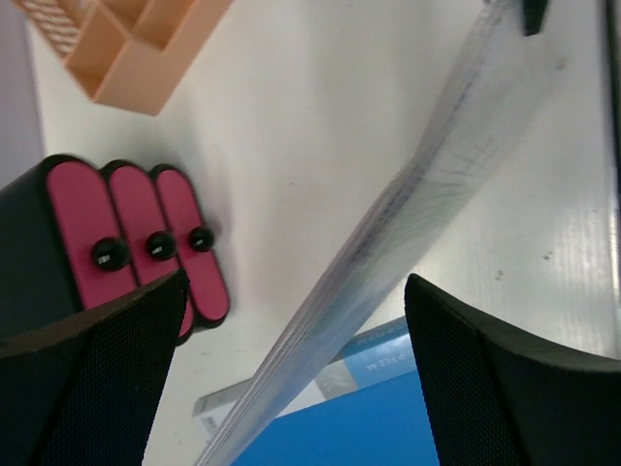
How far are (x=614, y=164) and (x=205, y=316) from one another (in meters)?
0.395

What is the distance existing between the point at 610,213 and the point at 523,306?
0.101 meters

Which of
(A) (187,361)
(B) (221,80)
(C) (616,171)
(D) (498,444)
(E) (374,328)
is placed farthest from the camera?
(A) (187,361)

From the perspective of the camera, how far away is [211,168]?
451 mm

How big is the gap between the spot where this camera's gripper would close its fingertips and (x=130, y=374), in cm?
6.6

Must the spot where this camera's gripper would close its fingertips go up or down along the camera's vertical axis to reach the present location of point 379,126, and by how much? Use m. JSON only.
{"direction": "up", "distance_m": 0.122}

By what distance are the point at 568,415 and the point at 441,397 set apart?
5.5cm

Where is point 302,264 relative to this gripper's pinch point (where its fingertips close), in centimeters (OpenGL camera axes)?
(-0.2, -1.4, -26.6)

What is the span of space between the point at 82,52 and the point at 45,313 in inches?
11.38

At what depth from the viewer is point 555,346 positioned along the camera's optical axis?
8.1cm

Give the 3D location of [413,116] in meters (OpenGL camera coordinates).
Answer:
(0.097, 0.110, -0.352)

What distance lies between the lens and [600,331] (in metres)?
0.311

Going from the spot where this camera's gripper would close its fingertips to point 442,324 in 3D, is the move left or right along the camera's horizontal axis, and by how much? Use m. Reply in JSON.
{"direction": "right", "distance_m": 0.043}

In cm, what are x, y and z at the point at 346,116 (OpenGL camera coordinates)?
(3.8, 11.8, -37.7)

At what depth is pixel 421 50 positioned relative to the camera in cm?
34.3

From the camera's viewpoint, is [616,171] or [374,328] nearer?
[616,171]

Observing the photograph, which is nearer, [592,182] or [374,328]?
[592,182]

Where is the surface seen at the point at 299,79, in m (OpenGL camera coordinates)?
(-0.010, 0.162, -0.393)

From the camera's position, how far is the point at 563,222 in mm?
313

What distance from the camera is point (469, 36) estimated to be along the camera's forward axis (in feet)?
1.066

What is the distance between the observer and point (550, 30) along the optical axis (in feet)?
0.991

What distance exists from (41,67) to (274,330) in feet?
1.699

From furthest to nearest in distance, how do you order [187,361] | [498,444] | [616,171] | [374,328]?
[187,361] → [374,328] → [616,171] → [498,444]

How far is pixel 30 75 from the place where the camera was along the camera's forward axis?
568 mm

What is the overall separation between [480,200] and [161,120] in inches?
15.02

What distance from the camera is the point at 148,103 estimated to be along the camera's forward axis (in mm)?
453

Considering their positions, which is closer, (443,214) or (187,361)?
(443,214)
